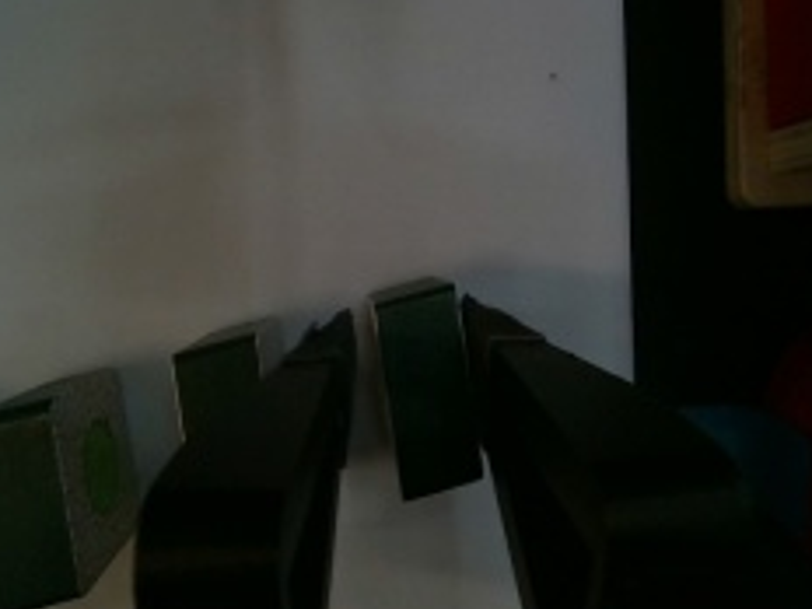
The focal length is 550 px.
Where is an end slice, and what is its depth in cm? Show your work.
Location: (418, 418)
Endpoints: (385, 394), (468, 382)
Span in the image = √((468 − 385)² + (394 − 382)²) = 84 px
True span ≈ 1.9 cm
Depth = focal length × true span / span in the image = 550 × 1.9 / 84 = 12.4 cm
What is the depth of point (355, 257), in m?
0.165
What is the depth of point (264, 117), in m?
0.164
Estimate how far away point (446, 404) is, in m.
0.125
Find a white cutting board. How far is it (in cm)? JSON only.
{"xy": [281, 33], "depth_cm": 16.3}
